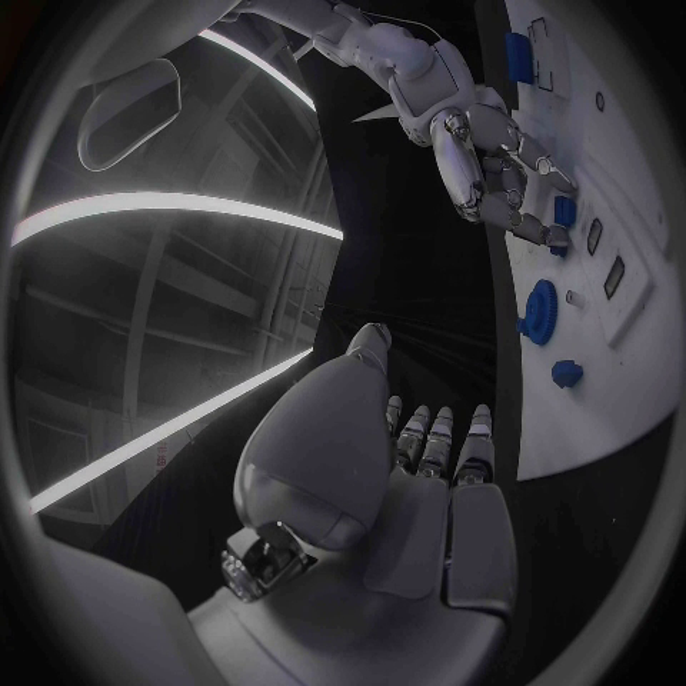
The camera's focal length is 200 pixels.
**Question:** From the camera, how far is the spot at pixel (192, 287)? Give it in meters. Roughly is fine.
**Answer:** I'd say 1.67 m.

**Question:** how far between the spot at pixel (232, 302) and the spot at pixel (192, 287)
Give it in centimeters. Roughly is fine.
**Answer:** I get 55 cm.

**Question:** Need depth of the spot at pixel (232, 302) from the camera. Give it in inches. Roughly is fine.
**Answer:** I'd say 85 in.

